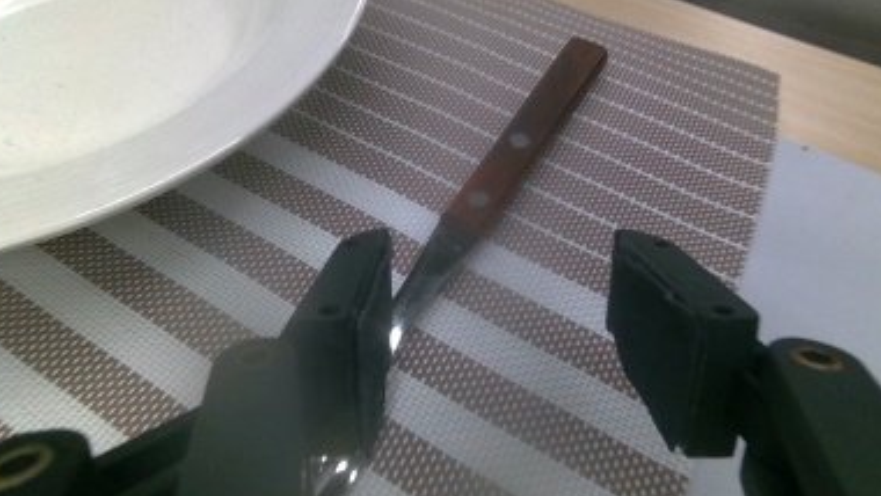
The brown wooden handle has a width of 13mm.
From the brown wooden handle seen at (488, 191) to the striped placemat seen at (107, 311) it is 106mm.
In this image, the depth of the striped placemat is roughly 128mm.
